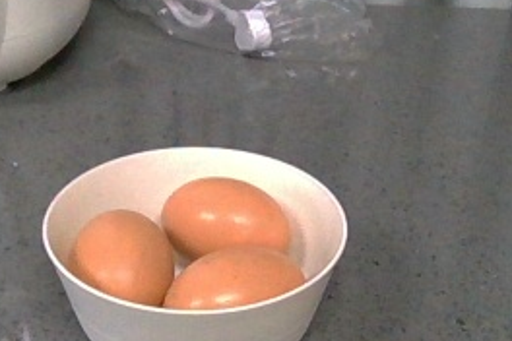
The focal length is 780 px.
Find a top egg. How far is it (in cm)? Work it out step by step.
Location: (210, 216)
Endpoints: (161, 220), (283, 212)
Size in the image = √((283 − 161)² + (220 − 212)²) = 122 px
True size ≈ 5.2 cm
Depth = focal length × true size / size in the image = 780 × 5.2 / 122 = 33.2 cm
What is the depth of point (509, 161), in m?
0.445
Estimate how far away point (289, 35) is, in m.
0.583
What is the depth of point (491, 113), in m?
0.502
